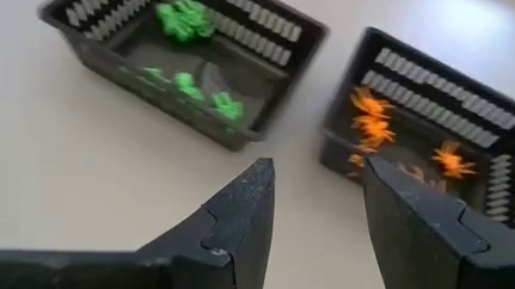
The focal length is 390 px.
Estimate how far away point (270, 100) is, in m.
0.31
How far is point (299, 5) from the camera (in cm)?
38.3
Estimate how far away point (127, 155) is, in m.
0.26
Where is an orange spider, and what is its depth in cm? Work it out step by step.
Position in the image: (447, 158)
Edges: (442, 147), (463, 174)
Span in the image = √((463 − 442)² + (174 − 147)²) = 34 px
Real span ≈ 2.6 cm
Distance = focal length × real span ÷ span in the image = 390 × 2.6 ÷ 34 = 29.8 cm
